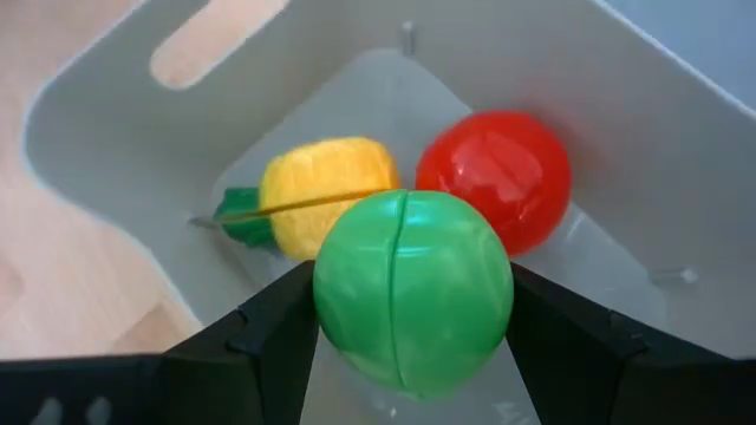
If the photo is trimmed a little at a time from the top, which of the round green toy fruit at <416, 291> or the red ball gets cut off first?
the red ball

If the camera rolled a half turn around its lens axis, which side of the image would the red ball be on, right or left?
left

A shout from the camera bounces off each object. Which of the round green toy fruit at <416, 291> or the red ball sends its echo back slower?
the red ball

Applying a synthetic depth-of-field filter focused right near the lens, which would lose less detail, the round green toy fruit at <416, 291> or the red ball?
the round green toy fruit

When adding a border on one side to centre the red ball, which side gets the border, right or left?
right

A scanner reads this picture one horizontal line at a time, beginning with the bottom line. Which of the red ball or the round green toy fruit at <416, 291> does it reach first?
the round green toy fruit

